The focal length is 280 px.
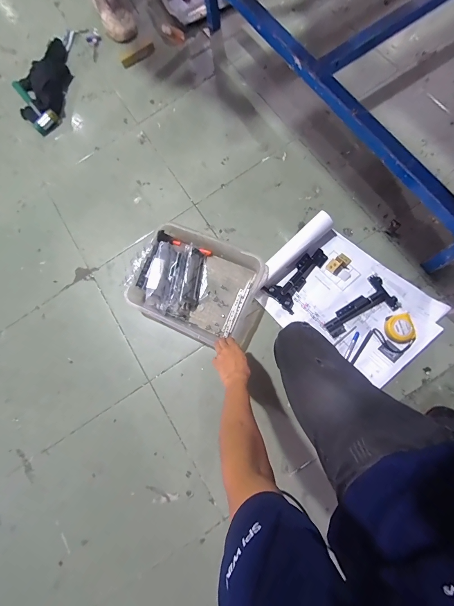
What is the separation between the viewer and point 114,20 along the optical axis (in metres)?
0.969

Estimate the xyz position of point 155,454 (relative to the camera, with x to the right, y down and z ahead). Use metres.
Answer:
(-0.192, 0.407, 0.759)

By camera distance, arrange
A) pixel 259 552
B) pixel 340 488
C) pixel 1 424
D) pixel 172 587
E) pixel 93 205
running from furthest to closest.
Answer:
pixel 93 205, pixel 1 424, pixel 172 587, pixel 340 488, pixel 259 552

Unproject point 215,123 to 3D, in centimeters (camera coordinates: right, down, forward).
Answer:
(-3.9, -59.5, 93.7)

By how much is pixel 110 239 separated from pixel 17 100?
63.5 centimetres

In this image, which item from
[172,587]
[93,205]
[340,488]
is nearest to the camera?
[340,488]

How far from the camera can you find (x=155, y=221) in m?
0.901

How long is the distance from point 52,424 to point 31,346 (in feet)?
0.774

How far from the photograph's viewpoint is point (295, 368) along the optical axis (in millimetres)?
602

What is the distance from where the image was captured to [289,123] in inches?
35.79

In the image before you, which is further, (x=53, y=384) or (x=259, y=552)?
(x=53, y=384)

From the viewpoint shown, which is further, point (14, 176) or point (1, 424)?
point (14, 176)

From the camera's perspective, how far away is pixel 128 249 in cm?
89.6

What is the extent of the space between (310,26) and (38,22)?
97.9 cm

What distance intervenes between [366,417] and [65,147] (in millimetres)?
1175

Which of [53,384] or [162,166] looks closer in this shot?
[53,384]

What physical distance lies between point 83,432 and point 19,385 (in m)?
0.238

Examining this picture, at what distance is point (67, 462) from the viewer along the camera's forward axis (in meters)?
0.770

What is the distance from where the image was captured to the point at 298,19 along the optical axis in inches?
38.13

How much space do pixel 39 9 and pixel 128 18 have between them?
1.195 feet

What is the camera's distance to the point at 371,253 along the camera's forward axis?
805mm

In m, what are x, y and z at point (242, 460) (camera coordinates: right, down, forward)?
(0.020, 0.201, 0.362)

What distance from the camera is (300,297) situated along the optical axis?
799 millimetres
